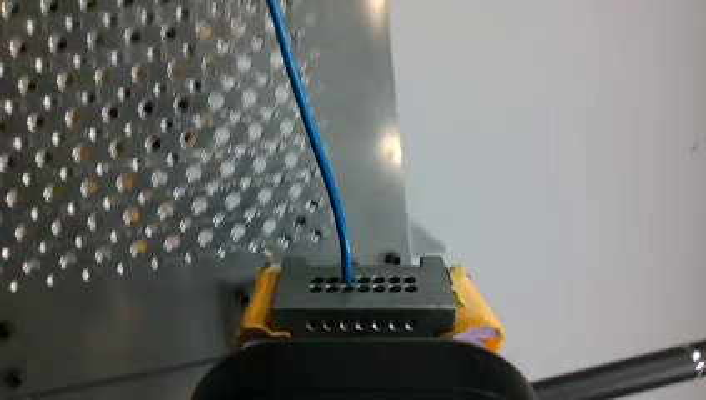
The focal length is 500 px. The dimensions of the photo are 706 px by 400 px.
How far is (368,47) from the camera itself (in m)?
0.315

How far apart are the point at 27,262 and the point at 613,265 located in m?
0.427

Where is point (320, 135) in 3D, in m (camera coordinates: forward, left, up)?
(0.318, 0.022, 0.050)

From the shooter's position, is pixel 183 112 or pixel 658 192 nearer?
pixel 183 112

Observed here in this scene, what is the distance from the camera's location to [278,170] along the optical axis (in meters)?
0.316

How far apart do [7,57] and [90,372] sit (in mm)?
190

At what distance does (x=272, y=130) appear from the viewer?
0.311 metres

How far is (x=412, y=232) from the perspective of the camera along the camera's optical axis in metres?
0.356

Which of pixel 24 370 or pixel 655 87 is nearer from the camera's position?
pixel 24 370

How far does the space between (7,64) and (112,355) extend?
180 millimetres

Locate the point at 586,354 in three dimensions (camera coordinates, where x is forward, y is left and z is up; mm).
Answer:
(432, -199, -120)

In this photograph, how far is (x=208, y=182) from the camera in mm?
309

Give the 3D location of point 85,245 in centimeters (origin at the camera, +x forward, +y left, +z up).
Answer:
(30.1, 16.1, -1.9)

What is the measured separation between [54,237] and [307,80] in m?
0.177

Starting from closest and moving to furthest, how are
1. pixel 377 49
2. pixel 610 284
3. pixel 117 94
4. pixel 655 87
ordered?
pixel 117 94
pixel 377 49
pixel 655 87
pixel 610 284

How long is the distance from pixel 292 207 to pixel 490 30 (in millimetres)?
190

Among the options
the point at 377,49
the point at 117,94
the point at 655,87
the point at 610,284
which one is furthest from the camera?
the point at 610,284

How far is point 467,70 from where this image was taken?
0.362m

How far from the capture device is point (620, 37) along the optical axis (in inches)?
15.08

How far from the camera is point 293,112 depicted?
0.312 m

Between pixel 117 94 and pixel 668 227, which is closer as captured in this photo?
pixel 117 94

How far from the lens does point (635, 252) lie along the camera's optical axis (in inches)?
16.65

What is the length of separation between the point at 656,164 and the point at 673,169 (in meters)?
0.017
